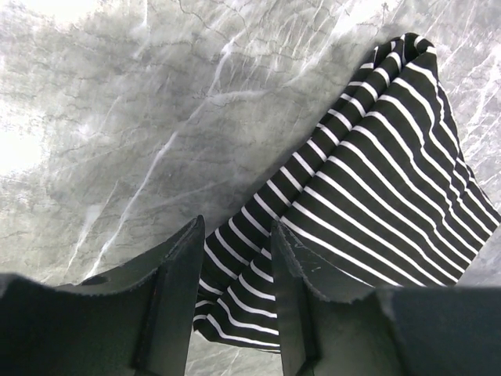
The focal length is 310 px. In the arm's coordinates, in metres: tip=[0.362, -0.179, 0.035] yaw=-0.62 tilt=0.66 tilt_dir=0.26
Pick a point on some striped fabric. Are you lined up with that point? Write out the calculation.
Striped fabric: pixel (380, 193)
Where the gripper would land, going straight down: (220, 207)
Offset right in the image ≈ 0.084 m
Offset up in the image ≈ 0.006 m
Image right, in the arm's axes = (cos(yaw), sin(yaw)) = (cos(-0.62), sin(-0.62)) = (0.814, -0.581)
Image up, in the arm's axes = (-sin(yaw), cos(yaw)) = (0.581, 0.814)
Move = offset right × image right + offset up × image up = 0.084 × (0.814, -0.581) + 0.006 × (0.581, 0.814) = (0.072, -0.044) m
Target = tip + move = (0.362, -0.179) + (0.072, -0.044) = (0.434, -0.223) m
Distance to move = √(0.072² + (-0.044)²) = 0.084 m
Lined up (within 0.02 m)? 0.084 ≥ 0.02, so no
